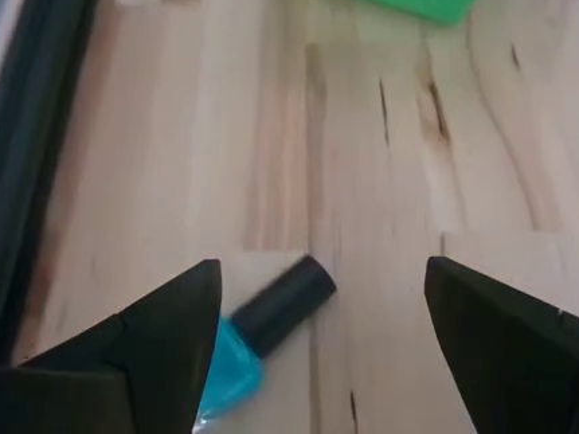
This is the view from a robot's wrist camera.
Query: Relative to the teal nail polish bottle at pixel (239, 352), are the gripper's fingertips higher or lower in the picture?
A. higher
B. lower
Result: A
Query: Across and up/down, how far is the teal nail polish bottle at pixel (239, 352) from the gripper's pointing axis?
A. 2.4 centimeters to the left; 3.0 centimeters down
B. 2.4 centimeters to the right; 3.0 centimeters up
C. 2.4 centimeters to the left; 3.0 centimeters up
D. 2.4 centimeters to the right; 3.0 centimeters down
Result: A
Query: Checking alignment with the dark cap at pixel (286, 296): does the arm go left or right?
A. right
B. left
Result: B
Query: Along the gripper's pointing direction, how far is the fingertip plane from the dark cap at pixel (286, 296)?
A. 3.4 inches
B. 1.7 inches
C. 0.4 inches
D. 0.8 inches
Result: D
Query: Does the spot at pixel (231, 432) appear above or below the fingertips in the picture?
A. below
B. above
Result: A
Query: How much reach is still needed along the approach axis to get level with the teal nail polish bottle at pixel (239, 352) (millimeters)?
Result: 6 millimeters
